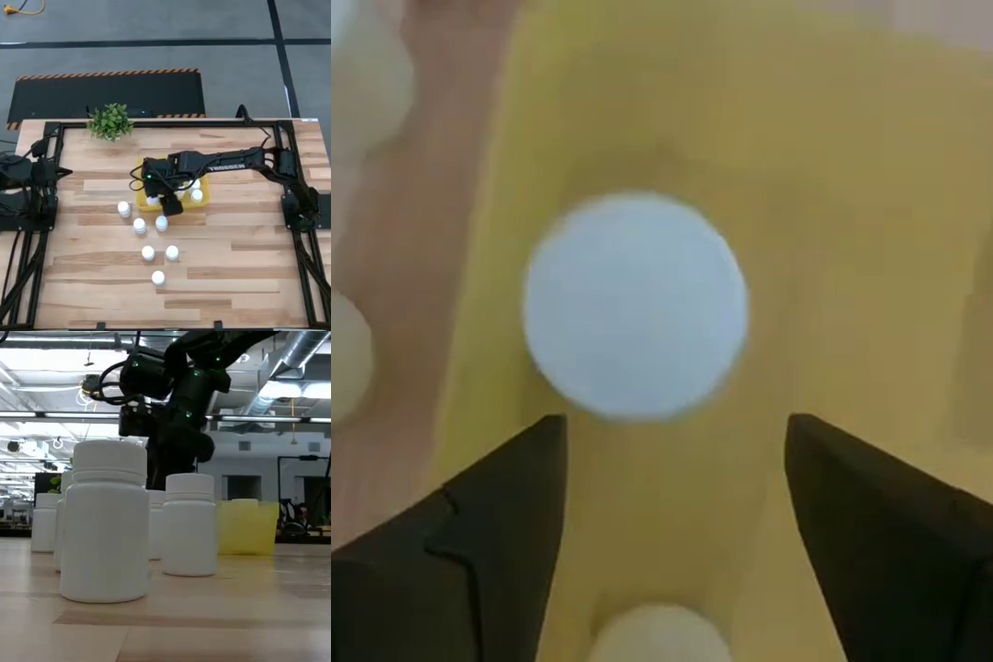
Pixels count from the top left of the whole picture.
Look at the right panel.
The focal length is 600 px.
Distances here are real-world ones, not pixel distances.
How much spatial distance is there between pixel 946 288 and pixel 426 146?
6.00 inches

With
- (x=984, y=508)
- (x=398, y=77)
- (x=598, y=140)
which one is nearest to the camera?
(x=984, y=508)

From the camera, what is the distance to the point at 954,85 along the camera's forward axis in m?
0.18

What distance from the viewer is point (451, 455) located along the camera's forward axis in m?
0.16

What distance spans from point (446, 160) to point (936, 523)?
0.14 meters

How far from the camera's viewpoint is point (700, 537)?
0.17m

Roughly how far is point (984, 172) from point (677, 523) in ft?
0.44

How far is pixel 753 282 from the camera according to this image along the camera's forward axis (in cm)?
17.0

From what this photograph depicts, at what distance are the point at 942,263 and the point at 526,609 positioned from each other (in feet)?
0.50

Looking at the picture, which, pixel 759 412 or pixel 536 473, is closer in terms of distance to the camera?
pixel 536 473

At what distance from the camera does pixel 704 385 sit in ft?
0.31

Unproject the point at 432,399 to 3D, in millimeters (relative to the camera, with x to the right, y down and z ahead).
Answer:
(-63, 19, 158)

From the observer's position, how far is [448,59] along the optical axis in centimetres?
15.8

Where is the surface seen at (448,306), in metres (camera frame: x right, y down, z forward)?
(-0.059, -0.007, 0.159)

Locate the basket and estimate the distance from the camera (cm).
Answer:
(915,221), 17.7 cm

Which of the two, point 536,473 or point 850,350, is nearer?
point 536,473

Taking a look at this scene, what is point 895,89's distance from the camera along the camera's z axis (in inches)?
6.92

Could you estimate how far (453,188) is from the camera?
159 mm
